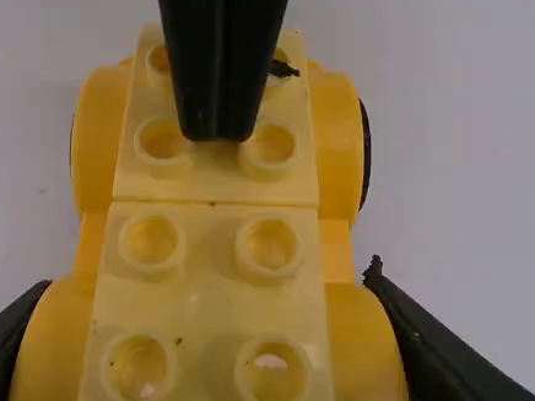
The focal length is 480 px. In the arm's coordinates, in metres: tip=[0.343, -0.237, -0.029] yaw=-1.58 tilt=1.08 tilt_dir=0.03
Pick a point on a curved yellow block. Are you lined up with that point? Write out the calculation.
Curved yellow block: at (371, 386)
Going straight down, the gripper lands at: (210, 304)
Gap right in the picture ≈ 0.022 m
Gap up in the picture ≈ -0.019 m
Picture right, in the arm's axes = (cos(yaw), sin(yaw)) = (cos(-1.58), sin(-1.58)) = (-0.009, -1.000)
Picture up, in the arm's axes = (-sin(yaw), cos(yaw)) = (1.000, -0.009)
Move = gap right · picture right + gap up · picture up = 0.022 · (-0.009, -1.000) + (-0.019) · (1.000, -0.009) = (-0.019, -0.022) m
Goal = tip + move = (0.343, -0.237) + (-0.019, -0.022) = (0.324, -0.259) m
Length of the move = √((-0.019)² + (-0.022)²) = 0.029 m
Lined up (within 0.02 m)? 0.029 ≥ 0.02, so no
